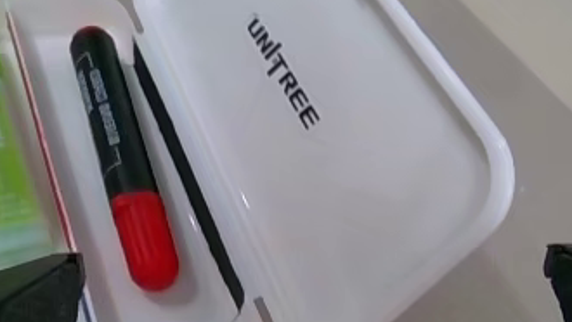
For the red-capped black marker at pixel <139, 215>, the width is 1.7 centimetres.
Straight-line distance, the lid at pixel <354, 168> to the black strip at pixel <146, 82>: 12.9 centimetres.
Between the lime-green marker at pixel <4, 215> and the black strip at pixel <146, 82>, the one that comes first in depth is the lime-green marker.
Of the red-capped black marker at pixel <139, 215> and the lid at pixel <354, 168>, the lower depth value goes to the lid.
